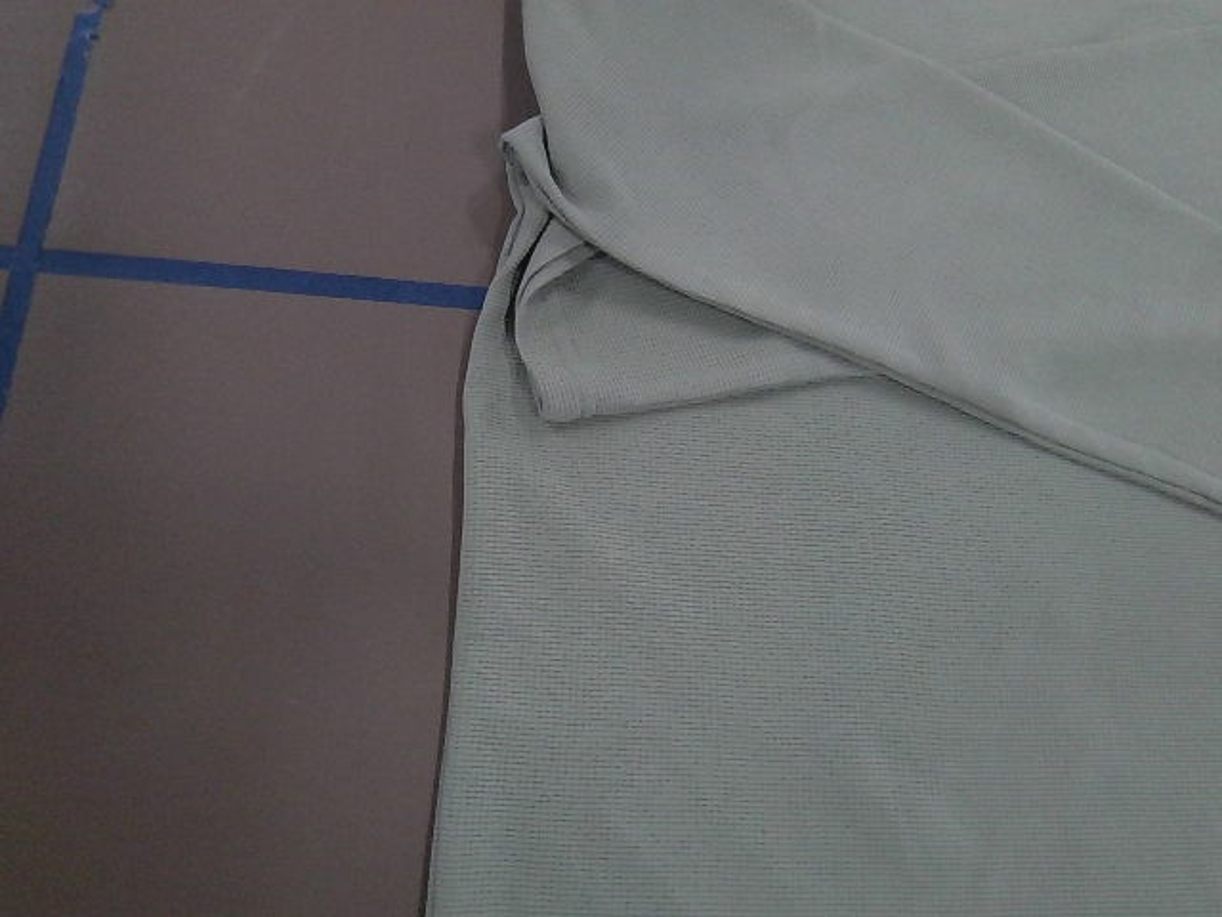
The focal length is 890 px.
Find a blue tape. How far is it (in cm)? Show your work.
Pixel: (58, 262)
Opposite edges: (40, 260), (482, 297)
Span in pixels = sqrt((482 - 40)^2 + (297 - 260)^2) = 444 px
Real span: about 16.5 cm
Distance = focal length * real span / span in pixels = 890 * 16.5 / 444 = 33.1 cm
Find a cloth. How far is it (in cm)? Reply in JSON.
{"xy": [837, 625], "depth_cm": 33.2}
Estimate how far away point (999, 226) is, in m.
0.390
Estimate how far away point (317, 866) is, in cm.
28.9
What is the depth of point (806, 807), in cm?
31.2
